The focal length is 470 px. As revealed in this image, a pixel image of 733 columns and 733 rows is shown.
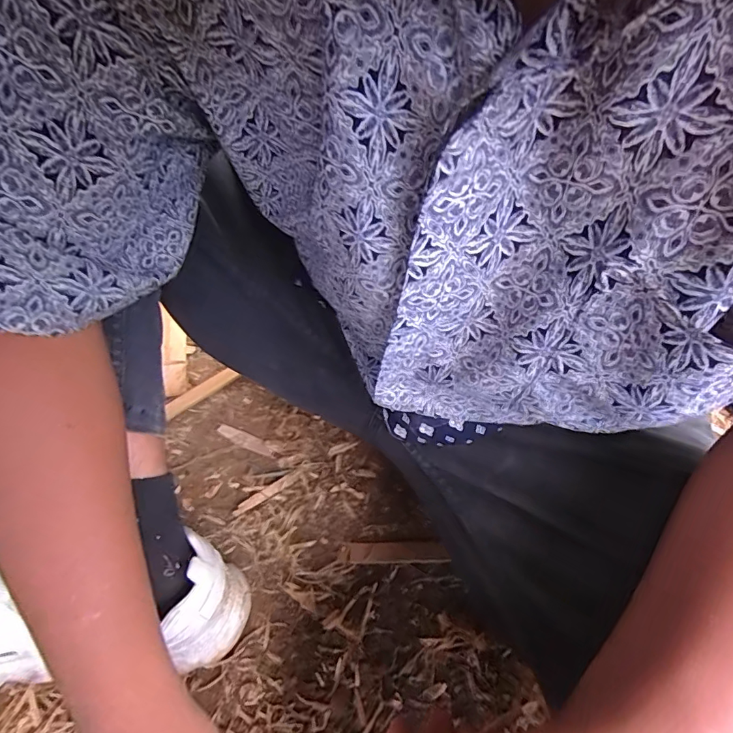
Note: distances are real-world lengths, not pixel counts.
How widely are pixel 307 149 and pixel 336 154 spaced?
48mm

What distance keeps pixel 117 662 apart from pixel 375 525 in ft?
0.877

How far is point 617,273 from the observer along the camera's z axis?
18.7 centimetres

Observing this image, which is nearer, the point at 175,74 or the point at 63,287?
the point at 175,74

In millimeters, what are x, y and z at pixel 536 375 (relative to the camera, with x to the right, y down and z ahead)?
(88, 5, 241)

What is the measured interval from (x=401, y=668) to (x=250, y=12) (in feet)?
1.407

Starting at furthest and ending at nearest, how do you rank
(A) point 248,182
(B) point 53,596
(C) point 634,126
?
(A) point 248,182, (B) point 53,596, (C) point 634,126

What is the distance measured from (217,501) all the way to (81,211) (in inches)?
13.19

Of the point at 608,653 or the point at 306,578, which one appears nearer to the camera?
the point at 608,653

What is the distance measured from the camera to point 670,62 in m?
0.146

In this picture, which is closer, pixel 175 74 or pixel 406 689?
pixel 175 74

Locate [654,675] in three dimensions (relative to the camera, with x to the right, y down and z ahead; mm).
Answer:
(115, 124, 186)

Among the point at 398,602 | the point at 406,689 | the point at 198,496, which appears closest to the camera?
the point at 406,689

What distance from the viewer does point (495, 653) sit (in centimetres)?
38.1

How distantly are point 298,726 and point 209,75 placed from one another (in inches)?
16.36

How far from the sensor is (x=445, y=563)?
0.435m

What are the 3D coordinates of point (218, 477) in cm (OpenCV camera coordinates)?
(-15.9, 11.8, 49.9)

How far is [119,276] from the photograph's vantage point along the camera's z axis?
0.792 feet

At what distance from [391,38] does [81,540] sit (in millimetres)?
258

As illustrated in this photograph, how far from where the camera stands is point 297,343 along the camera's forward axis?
1.316 ft

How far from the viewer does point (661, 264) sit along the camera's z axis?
179mm

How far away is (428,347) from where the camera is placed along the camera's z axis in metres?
0.268

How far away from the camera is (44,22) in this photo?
173mm
